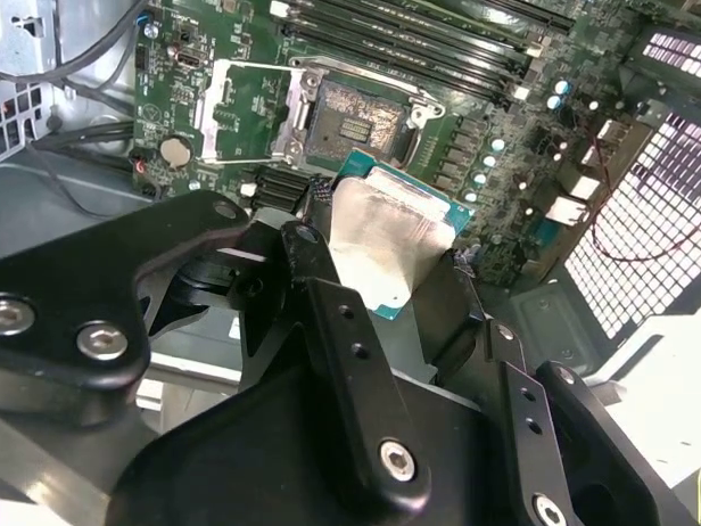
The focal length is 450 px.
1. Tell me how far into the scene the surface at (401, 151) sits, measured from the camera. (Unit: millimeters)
306 mm
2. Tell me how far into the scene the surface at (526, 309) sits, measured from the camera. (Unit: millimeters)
306 mm
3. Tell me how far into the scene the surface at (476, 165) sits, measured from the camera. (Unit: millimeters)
312 mm
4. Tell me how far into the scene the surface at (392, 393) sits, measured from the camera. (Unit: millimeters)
72 mm
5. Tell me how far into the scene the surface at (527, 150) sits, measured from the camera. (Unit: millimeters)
304 mm
